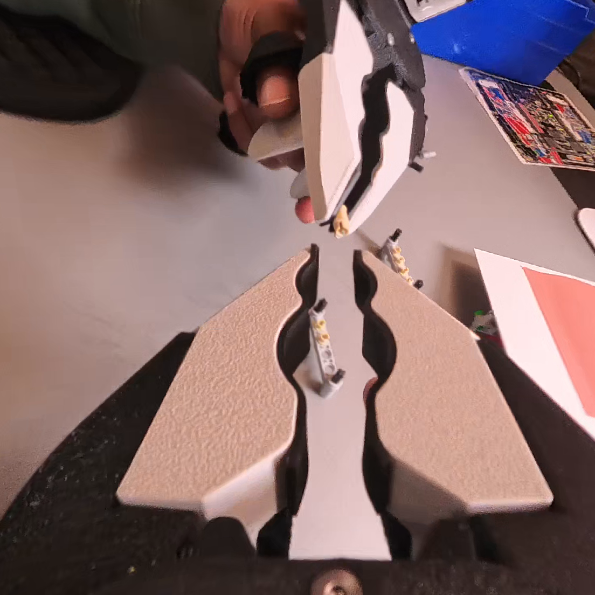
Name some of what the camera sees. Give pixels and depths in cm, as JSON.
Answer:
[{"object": "sticker sheet", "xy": [545, 122], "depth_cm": 50.1}, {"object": "pin", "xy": [342, 219], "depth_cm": 15.2}]

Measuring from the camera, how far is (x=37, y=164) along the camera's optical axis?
0.255 m

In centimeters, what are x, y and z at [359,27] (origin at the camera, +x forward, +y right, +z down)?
(18.8, 2.9, -11.9)

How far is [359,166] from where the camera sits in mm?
157

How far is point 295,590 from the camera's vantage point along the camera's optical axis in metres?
0.051

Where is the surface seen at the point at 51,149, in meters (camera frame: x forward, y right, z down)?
(0.263, -0.137, -0.085)

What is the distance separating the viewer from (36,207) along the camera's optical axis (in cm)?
23.9

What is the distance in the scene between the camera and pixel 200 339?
0.097 meters

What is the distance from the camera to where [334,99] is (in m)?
0.158

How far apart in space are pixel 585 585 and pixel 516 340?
0.678 feet

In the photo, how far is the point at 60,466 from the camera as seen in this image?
0.072m

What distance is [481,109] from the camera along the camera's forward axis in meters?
0.468
